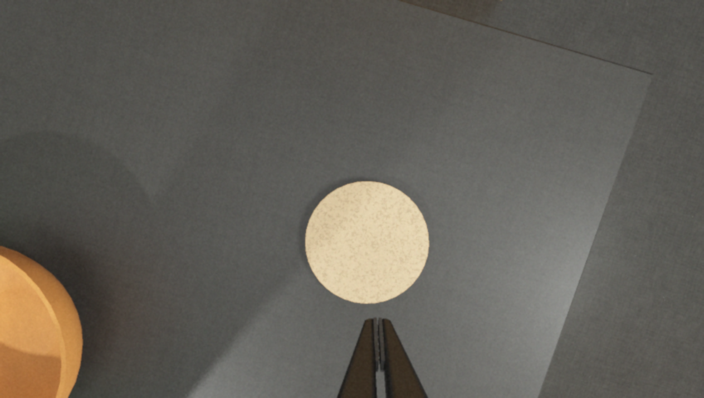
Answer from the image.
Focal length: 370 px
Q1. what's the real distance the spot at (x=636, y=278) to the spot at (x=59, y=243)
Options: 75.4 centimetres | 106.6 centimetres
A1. 106.6 centimetres

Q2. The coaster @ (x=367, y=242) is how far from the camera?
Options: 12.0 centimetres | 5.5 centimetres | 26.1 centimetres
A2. 26.1 centimetres

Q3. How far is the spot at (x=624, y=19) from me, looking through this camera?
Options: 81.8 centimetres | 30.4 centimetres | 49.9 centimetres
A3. 81.8 centimetres

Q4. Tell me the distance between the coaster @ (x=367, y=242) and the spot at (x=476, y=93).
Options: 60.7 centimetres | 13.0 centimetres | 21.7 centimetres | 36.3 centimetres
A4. 13.0 centimetres

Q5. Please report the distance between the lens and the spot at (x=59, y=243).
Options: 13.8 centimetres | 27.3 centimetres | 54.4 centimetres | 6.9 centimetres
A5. 27.3 centimetres

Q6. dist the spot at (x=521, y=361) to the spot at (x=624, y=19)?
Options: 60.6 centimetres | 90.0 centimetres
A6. 90.0 centimetres

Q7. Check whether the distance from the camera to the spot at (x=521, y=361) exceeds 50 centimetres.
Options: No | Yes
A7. No

